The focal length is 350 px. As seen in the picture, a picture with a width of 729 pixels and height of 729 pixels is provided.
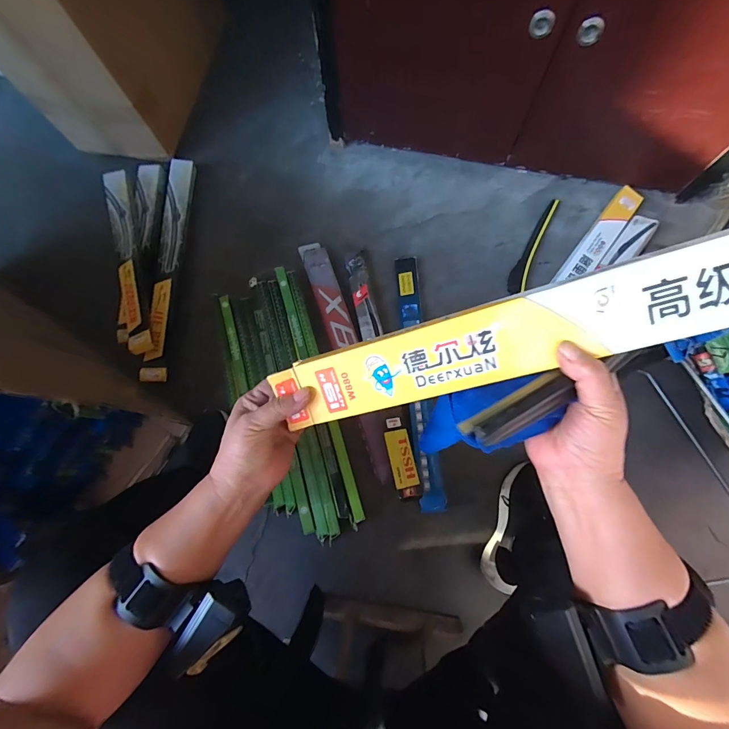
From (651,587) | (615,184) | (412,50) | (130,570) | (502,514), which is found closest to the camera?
(651,587)

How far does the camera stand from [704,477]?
71.1cm

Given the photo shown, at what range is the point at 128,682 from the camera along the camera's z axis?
279 millimetres

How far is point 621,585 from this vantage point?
0.736 feet

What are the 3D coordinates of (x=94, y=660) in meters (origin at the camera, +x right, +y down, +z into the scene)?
(-0.192, 0.212, 0.254)

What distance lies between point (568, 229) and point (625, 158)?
215 millimetres

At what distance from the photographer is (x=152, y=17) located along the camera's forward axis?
0.84 meters

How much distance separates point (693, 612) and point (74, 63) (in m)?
1.29

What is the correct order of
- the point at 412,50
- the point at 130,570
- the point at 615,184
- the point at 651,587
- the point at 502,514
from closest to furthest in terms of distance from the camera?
the point at 651,587 → the point at 130,570 → the point at 502,514 → the point at 412,50 → the point at 615,184

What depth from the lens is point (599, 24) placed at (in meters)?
0.61

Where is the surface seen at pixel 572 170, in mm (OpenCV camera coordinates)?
(538, -498, 903)

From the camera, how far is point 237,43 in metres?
1.00

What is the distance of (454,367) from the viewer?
0.895 feet

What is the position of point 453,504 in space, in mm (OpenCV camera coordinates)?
(191, 300, 741)

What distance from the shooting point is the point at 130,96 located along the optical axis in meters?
0.83

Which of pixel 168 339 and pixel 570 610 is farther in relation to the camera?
pixel 168 339

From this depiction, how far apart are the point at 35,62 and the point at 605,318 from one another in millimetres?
1098

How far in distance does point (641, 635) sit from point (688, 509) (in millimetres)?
741

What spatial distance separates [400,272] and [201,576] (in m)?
0.71

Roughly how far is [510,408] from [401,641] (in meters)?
0.62

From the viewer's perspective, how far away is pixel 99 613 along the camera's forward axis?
266 mm

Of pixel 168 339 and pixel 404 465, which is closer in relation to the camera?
pixel 404 465
